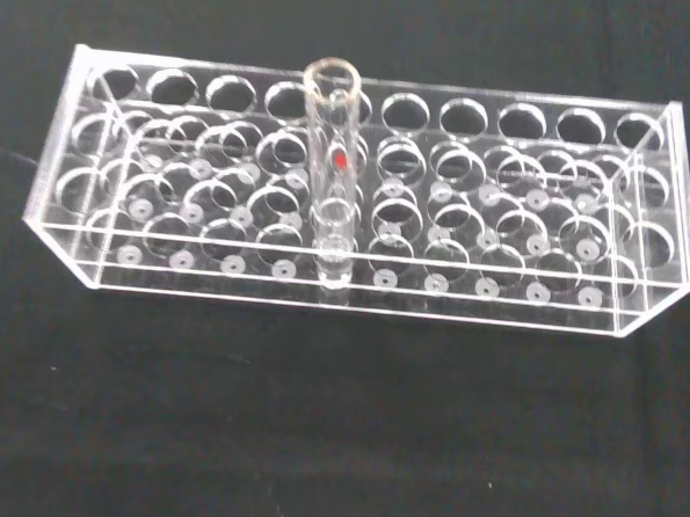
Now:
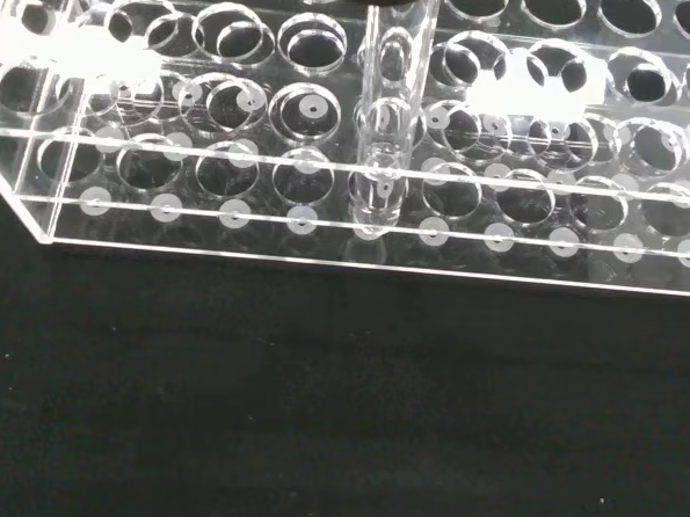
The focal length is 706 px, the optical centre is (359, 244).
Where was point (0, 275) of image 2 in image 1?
[60, 312]
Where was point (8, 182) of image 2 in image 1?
[66, 251]
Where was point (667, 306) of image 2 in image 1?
[566, 341]
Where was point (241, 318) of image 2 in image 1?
[236, 346]
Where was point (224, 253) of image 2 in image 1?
[225, 296]
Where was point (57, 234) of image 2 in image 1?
[101, 282]
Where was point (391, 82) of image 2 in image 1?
[331, 191]
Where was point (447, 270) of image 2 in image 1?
[394, 310]
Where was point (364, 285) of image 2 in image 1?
[330, 322]
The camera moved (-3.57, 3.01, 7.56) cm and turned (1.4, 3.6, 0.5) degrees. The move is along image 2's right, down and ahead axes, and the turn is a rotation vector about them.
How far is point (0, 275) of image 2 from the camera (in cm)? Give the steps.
Same point in image 1: (60, 312)
Lens distortion: small
With the camera's turn undone = (60, 312) rotated by (-1.4, -3.6, -0.5) degrees = (6, 335)
Shift in y = 335 - 275 = 60 px
Pixels from centre = 335 - 244 = 91 px
Depth = (focal length × move down - pixels from centre × move ahead) / shift = (706 × 3.01 - 91 × 7.56) / 60 = (2125.06 - 687.96) / 60 = 1437.1 / 60 = 24.0 cm
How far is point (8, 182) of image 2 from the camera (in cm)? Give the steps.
Same point in image 1: (66, 251)
Lens distortion: small
With the camera's turn undone = (66, 251) rotated by (-1.4, -3.6, -0.5) degrees = (12, 272)
Shift in y = 272 - 182 = 90 px
Pixels from centre = 272 - 244 = 28 px
Depth = (focal length × move down - pixels from centre × move ahead) / shift = (706 × 3.01 - 28 × 7.56) / 90 = (2125.06 - 211.68) / 90 = 1913.38 / 90 = 21.3 cm
